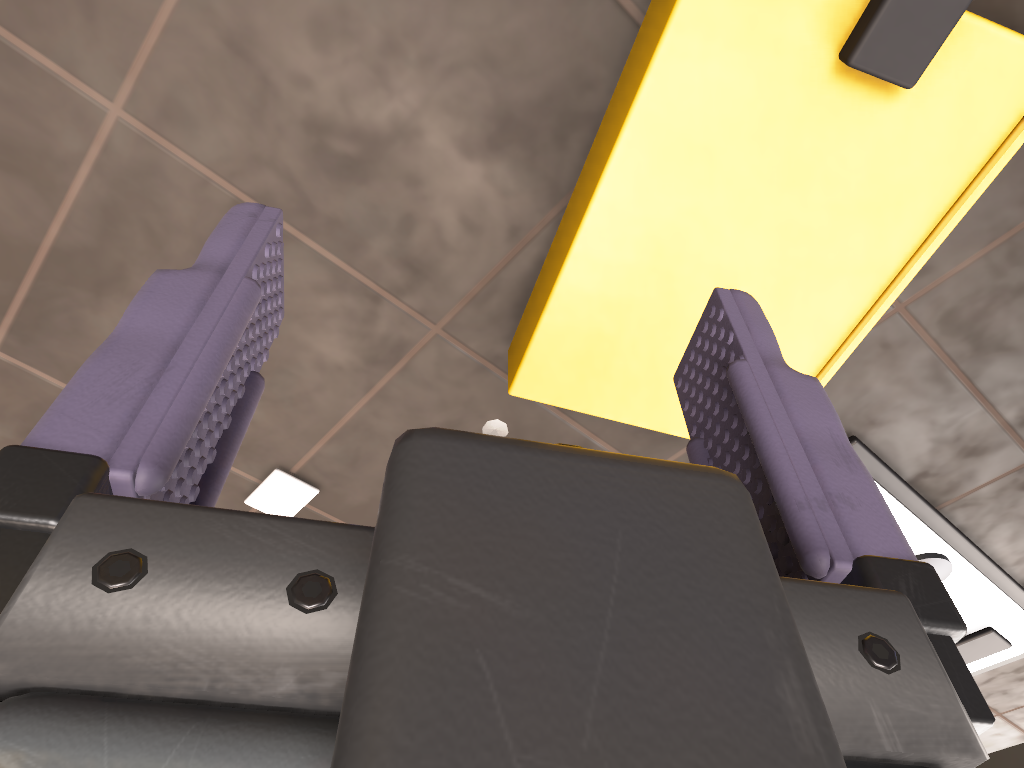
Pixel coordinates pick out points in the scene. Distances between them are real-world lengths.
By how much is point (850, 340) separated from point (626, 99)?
146 millimetres

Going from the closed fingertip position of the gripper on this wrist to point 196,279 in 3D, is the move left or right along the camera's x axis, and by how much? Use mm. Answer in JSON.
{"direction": "left", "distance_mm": 50}

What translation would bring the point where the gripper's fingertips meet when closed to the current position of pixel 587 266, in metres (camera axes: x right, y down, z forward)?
(0.034, -0.028, 0.119)

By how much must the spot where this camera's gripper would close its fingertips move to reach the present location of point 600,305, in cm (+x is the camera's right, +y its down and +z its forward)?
(4.1, -1.4, 13.1)

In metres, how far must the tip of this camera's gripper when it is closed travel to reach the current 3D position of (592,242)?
0.123

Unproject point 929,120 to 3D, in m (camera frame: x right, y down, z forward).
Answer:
(0.146, -0.092, 0.239)

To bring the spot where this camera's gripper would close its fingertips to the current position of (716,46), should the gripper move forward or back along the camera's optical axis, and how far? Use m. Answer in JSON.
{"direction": "forward", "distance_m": 0.066}

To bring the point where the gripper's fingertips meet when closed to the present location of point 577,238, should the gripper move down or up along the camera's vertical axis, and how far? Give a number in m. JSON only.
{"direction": "up", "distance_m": 0.038}

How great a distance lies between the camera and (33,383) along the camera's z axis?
0.360m

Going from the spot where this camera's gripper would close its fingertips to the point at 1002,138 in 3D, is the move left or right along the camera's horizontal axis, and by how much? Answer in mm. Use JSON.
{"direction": "right", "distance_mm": 179}

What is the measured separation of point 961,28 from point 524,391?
0.208 m

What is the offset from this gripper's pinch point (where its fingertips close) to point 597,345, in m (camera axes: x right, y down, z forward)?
(0.041, 0.002, 0.145)

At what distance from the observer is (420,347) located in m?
0.346

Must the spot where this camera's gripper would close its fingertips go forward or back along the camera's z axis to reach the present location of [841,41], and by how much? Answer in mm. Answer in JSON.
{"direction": "forward", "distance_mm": 65}

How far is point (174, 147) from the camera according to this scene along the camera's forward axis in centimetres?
27.9

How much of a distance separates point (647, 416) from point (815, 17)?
0.176 m

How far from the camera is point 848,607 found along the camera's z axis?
79 millimetres

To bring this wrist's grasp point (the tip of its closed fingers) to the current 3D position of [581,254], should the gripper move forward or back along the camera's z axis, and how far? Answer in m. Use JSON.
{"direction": "forward", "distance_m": 0.116}

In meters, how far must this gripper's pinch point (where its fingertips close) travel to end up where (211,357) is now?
0.069

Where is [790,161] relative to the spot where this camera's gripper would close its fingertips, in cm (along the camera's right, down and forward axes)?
(10.5, -6.2, 9.1)
